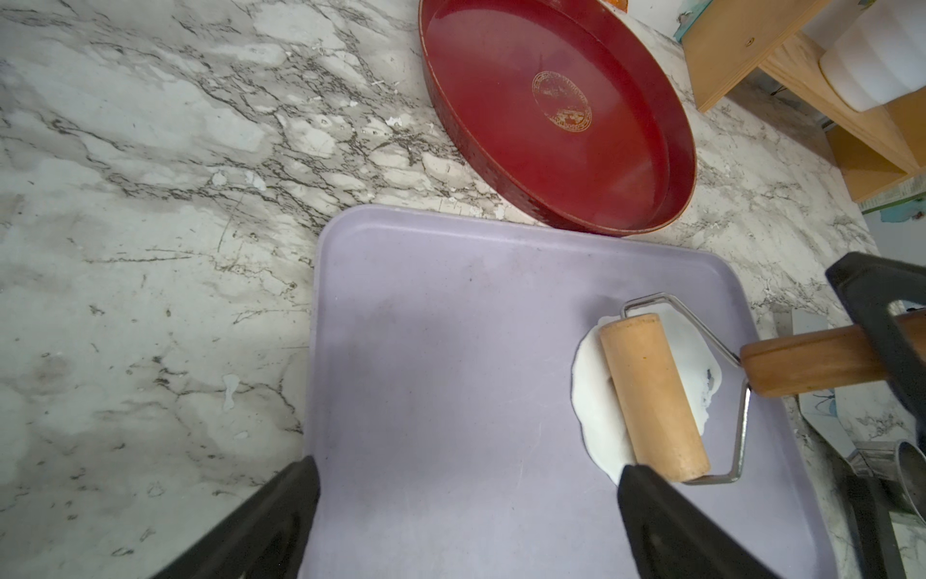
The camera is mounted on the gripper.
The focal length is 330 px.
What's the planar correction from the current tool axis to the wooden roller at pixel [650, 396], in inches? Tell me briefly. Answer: It's 4.5 in right and 2.3 in down.
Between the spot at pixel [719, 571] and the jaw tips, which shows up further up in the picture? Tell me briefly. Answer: In the picture, the jaw tips appear further up.
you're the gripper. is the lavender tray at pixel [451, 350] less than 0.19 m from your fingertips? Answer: Yes
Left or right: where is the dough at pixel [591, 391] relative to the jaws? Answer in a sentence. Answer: Compared with the jaws, the dough at pixel [591, 391] is off to the right.
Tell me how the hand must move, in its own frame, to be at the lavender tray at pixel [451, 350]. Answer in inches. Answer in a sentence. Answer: The gripper should go 0.4 in left, 1.2 in down and 4.1 in forward.
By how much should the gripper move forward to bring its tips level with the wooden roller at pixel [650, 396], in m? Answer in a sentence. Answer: Ignoring sideways offset, the wooden roller at pixel [650, 396] is ahead of the fingertips along the gripper's pointing direction by 0.093 m.
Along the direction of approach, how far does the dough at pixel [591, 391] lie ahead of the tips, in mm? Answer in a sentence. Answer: Along the tool axis, the dough at pixel [591, 391] sits beyond the tool tip by 113 mm.
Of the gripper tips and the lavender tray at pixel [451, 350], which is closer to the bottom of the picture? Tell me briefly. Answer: The gripper tips are closer to the bottom edge than the lavender tray at pixel [451, 350].
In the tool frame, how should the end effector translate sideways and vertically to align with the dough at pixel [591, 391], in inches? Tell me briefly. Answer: You'd move 3.4 in right and 2.8 in down.
